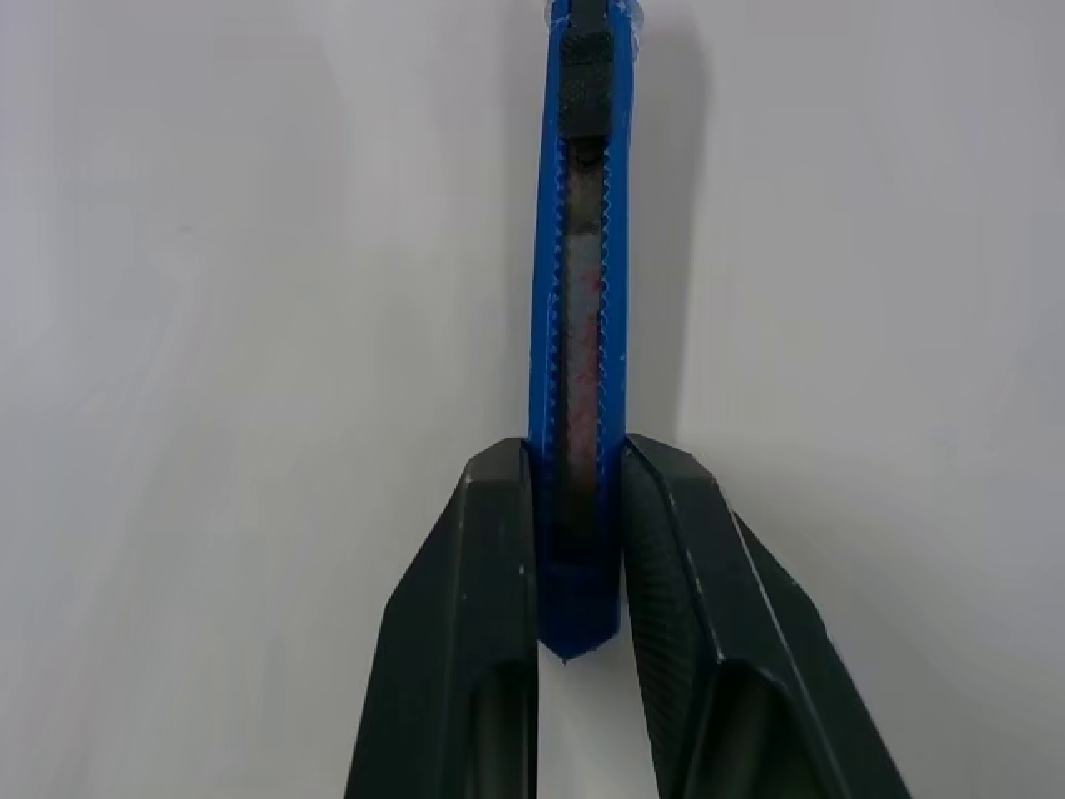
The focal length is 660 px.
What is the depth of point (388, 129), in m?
0.117
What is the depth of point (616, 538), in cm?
9.0
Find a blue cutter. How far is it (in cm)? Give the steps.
Location: (583, 315)
Endpoints: (532, 328), (627, 331)
Apparent span = sqrt((627 - 532)^2 + (331 - 328)^2) = 95 px
Actual span ≈ 1.4 cm
Depth = focal length * actual span / apparent span = 660 * 1.4 / 95 = 9.7 cm
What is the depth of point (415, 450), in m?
0.104
